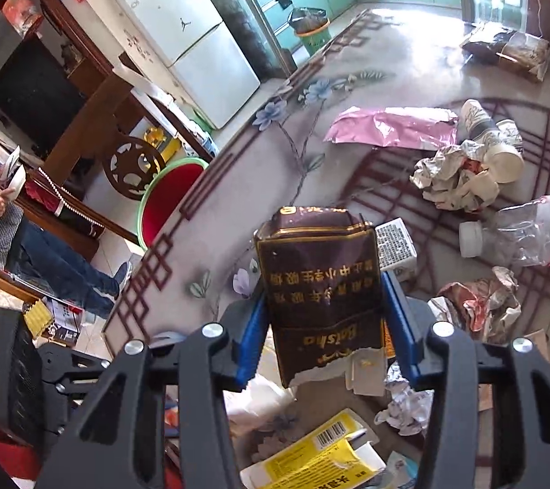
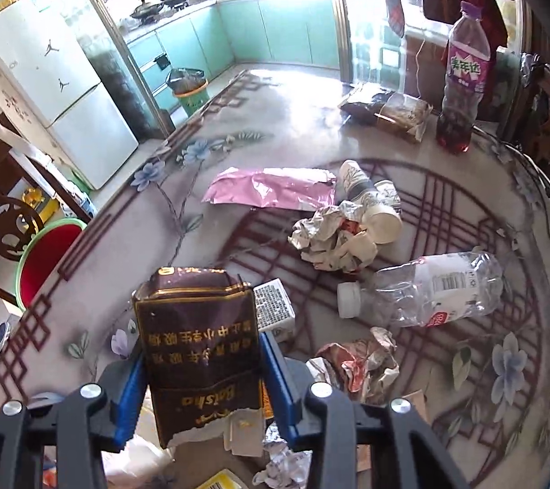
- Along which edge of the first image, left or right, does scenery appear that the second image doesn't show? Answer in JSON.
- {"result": "left"}
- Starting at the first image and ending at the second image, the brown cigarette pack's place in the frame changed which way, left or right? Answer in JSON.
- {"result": "left"}
